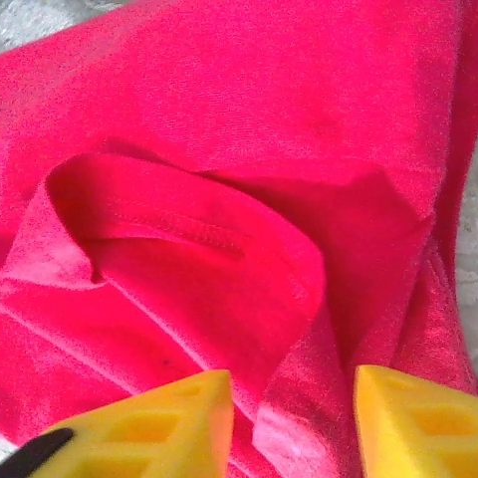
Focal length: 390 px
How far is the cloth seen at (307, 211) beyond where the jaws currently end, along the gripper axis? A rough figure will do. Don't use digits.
Five centimetres

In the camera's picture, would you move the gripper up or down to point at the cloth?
Up

